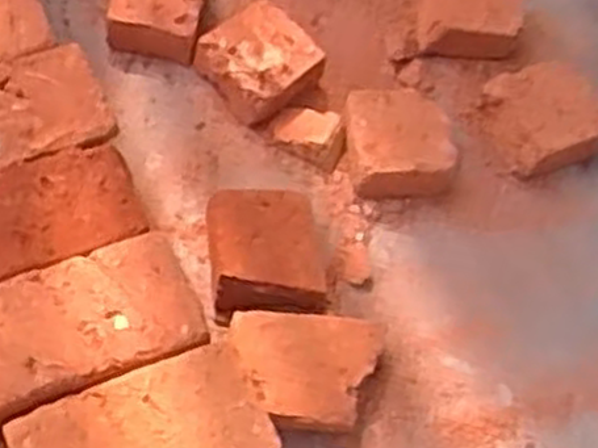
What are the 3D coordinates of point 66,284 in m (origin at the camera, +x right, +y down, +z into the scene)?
(-0.185, 0.047, 0.776)

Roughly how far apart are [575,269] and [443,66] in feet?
0.88

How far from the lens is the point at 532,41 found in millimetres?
1230

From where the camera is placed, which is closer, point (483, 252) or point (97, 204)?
point (97, 204)

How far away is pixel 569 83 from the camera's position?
109.0 centimetres

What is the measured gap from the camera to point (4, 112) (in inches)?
33.24

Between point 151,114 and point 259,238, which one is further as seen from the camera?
point 151,114

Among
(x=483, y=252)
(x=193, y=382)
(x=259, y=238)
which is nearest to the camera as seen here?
(x=193, y=382)

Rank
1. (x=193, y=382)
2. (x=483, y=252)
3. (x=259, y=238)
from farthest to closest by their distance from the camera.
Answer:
1. (x=483, y=252)
2. (x=259, y=238)
3. (x=193, y=382)

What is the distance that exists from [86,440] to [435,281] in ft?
1.48

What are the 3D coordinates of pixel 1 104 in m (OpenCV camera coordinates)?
(-0.258, -0.105, 0.848)

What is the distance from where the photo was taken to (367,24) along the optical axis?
118.5 centimetres

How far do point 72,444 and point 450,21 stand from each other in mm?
654

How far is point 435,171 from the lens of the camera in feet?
3.47

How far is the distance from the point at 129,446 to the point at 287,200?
0.35 m

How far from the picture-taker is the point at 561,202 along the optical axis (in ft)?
3.67

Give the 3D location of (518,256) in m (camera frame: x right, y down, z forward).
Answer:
(0.219, 0.037, 1.083)

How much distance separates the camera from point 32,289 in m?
0.77

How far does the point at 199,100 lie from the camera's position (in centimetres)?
109.4

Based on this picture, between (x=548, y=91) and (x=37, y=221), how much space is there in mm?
561

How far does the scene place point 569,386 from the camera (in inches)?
39.84

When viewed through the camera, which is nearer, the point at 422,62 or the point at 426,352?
the point at 426,352

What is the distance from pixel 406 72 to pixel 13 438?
2.101 ft
